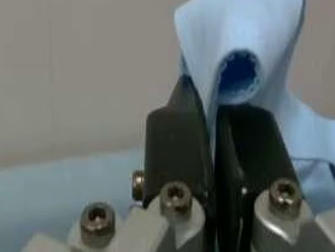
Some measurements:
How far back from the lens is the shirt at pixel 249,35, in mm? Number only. 115
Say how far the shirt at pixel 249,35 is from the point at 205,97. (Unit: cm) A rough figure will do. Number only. 2
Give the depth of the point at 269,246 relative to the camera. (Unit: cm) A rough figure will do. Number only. 9
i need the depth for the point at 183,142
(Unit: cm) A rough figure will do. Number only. 11
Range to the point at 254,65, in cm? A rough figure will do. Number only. 12
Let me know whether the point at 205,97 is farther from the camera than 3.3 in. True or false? true
